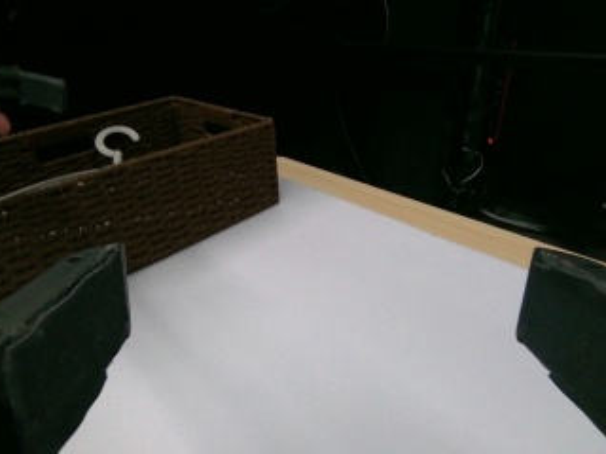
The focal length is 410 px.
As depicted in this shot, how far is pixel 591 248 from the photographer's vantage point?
5.541 ft

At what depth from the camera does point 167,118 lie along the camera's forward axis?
0.701 metres

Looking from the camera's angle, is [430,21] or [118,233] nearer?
[118,233]

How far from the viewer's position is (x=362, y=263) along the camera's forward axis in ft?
1.494

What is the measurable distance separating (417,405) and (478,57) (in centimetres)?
97.7

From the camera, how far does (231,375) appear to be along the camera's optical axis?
333 mm

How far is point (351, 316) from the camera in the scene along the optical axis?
0.385 m

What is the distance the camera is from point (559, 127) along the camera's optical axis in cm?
143.5

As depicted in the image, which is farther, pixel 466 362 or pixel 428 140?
pixel 428 140

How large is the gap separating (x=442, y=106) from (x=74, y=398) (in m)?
1.553

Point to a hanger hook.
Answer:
(116, 142)

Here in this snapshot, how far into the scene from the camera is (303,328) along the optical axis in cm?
37.5

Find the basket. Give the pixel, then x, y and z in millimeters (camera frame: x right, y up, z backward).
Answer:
[116, 199], at (-194, 28, -417)

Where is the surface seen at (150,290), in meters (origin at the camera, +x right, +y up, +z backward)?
(-0.165, -0.068, -0.436)

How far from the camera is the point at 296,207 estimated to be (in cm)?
57.9

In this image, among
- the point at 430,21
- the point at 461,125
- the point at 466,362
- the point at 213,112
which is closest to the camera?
the point at 466,362

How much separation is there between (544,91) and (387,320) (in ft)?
4.653

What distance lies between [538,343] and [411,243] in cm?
40.3

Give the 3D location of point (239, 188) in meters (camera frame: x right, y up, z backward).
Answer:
(-0.083, 0.050, -0.534)
